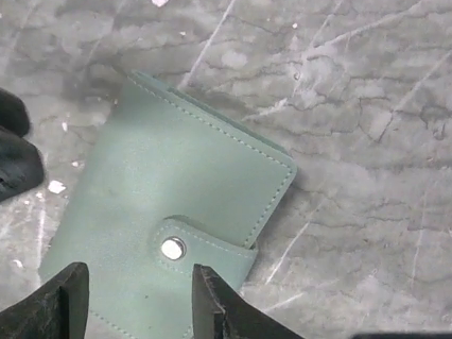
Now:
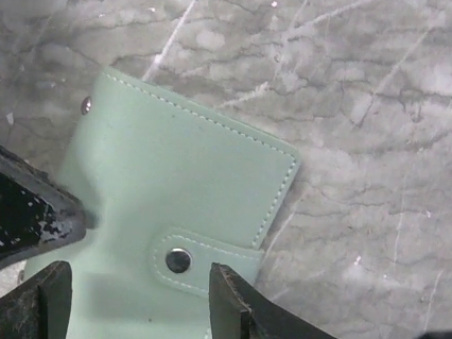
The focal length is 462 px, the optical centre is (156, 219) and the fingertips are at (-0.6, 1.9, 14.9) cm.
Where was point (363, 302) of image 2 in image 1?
[378, 314]
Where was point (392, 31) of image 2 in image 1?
[414, 49]
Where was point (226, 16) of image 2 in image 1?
[249, 37]
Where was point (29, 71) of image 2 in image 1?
[80, 87]
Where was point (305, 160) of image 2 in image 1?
[321, 173]
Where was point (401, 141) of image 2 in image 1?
[422, 158]
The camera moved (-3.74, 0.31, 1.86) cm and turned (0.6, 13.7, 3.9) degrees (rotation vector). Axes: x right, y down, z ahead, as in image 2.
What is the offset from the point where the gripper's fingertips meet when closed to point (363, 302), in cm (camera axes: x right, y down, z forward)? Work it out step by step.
Same point in image 1: (378, 314)
Lens distortion: small
With the camera's turn undone = (378, 314) rotated by (-0.6, -13.7, -3.9) degrees = (260, 301)
Parallax in x = 260 − 363 = -103 px
Pixels from centre = 260 − 156 = 104 px
Depth = (focal length × move right − pixels from centre × move ahead) ÷ parallax = (462 × (-3.74) − 104 × 1.86) ÷ (-103) = (-1727.88 − 193.44) ÷ (-103) = -1921.32 ÷ (-103) = 18.7 cm
Right of the camera = (x − centre x) × depth ÷ focal length = (363 − 156) × 18.7 ÷ 462 = 8.4 cm
Down from the camera = (y − centre y) × depth ÷ focal length = (302 − 219) × 18.7 ÷ 462 = 3.4 cm
From the fingertips = (right, down, depth) − fingertips = (8.4, 3.4, 18.7) − (-0.6, 1.9, 14.9) = (9.0, 1.5, 3.8) cm
Between the fingers? no
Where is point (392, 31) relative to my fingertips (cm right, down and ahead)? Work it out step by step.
Same point in image 1: (414, 49)
Lens distortion: small
With the camera's turn undone = (414, 49) rotated by (-0.6, -13.7, -3.9) degrees = (273, 58)
Parallax in x = 273 − 392 = -119 px
Pixels from centre = 273 − 156 = 117 px
Depth = (focal length × move right − pixels from centre × move ahead) ÷ parallax = (462 × (-3.74) − 117 × 1.86) ÷ (-119) = (-1727.88 − 217.62) ÷ (-119) = -1945.5 ÷ (-119) = 16.3 cm
Right of the camera = (x − centre x) × depth ÷ focal length = (392 − 156) × 16.3 ÷ 462 = 8.3 cm
Down from the camera = (y − centre y) × depth ÷ focal length = (31 − 219) × 16.3 ÷ 462 = -6.6 cm
From the fingertips = (right, down, depth) − fingertips = (8.3, -6.6, 16.3) − (-0.6, 1.9, 14.9) = (8.9, -8.5, 1.4) cm
Between the fingers? no
